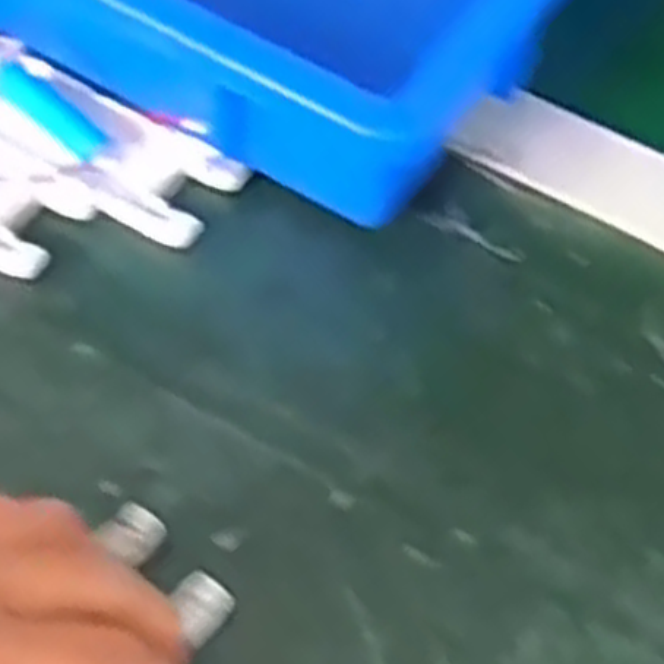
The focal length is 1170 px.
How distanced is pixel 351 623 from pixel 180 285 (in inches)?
5.10

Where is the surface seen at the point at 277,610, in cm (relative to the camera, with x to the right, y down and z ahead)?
(-1.6, 8.3, 34.6)

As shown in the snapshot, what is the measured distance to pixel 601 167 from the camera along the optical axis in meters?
0.433

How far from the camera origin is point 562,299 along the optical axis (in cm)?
40.6

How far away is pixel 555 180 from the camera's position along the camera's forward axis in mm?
433

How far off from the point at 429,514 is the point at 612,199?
144 millimetres

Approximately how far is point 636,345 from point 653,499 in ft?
0.190

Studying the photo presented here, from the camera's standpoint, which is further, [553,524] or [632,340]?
[632,340]

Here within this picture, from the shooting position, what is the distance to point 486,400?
1.259ft

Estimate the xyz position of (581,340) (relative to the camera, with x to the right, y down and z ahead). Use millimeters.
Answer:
(85, 3, 398)

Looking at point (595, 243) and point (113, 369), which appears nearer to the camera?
point (113, 369)

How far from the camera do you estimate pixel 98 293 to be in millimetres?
399

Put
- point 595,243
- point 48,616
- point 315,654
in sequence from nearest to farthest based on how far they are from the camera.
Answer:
point 48,616
point 315,654
point 595,243

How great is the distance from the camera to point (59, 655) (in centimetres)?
27.4

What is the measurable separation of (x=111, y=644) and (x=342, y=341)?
0.466ft

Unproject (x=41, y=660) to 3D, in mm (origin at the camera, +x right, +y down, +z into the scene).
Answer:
(-66, 75, 270)

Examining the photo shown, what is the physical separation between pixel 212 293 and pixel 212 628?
0.116m

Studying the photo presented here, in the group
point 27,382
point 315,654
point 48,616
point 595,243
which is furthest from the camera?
point 595,243

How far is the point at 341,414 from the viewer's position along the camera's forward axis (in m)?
0.380

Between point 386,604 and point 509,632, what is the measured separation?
38 mm

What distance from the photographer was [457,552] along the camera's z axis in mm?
357

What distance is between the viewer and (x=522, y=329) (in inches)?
15.64

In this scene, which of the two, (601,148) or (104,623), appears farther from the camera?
(601,148)
